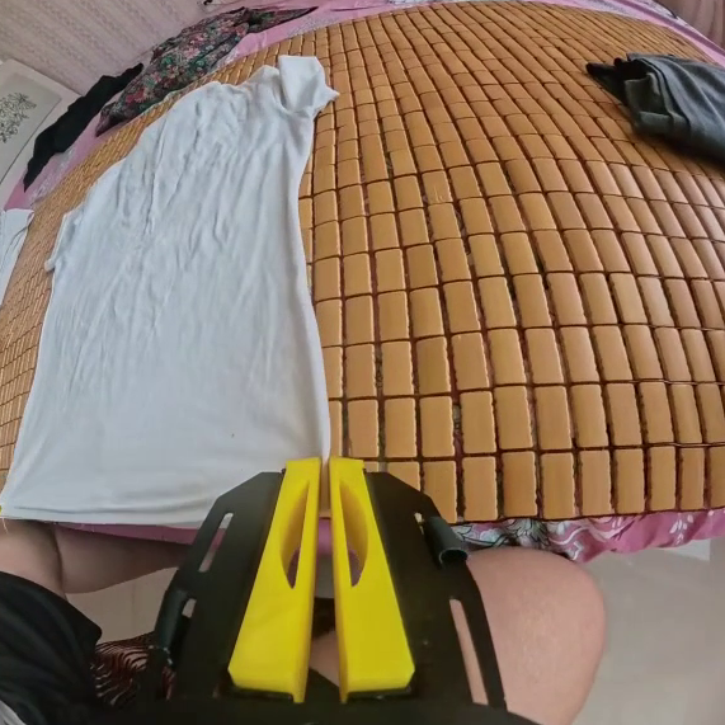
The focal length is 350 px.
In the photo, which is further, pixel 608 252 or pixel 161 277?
pixel 161 277

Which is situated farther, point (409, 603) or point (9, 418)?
point (9, 418)

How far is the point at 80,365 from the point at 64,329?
9.6 cm

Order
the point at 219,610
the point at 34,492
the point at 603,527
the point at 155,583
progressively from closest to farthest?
the point at 219,610 < the point at 603,527 < the point at 34,492 < the point at 155,583

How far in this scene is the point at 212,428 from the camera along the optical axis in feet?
0.813

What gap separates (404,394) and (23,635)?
1.489 feet

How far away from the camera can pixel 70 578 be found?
14.39 inches

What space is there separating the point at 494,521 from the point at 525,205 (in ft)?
0.731

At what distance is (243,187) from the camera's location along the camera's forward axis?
13.84 inches

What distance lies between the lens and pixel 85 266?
414 millimetres

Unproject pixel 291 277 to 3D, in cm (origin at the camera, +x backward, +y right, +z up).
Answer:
(-27.3, -5.3, 6.7)

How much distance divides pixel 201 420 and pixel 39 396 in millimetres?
319

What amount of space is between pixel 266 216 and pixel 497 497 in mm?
296

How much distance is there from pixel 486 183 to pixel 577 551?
27.2 cm

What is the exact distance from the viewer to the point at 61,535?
1.263ft

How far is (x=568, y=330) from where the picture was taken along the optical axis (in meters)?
0.208

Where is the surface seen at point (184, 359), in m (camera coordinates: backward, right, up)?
(-0.280, -0.149, 0.008)

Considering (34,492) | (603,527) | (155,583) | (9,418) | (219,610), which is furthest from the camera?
(155,583)

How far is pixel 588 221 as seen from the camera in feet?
0.760

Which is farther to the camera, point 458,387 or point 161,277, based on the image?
point 161,277

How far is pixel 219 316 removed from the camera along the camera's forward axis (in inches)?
11.20

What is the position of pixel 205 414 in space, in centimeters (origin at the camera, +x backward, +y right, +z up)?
(-25.4, -12.1, -3.6)

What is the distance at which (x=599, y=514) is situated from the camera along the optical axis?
166mm
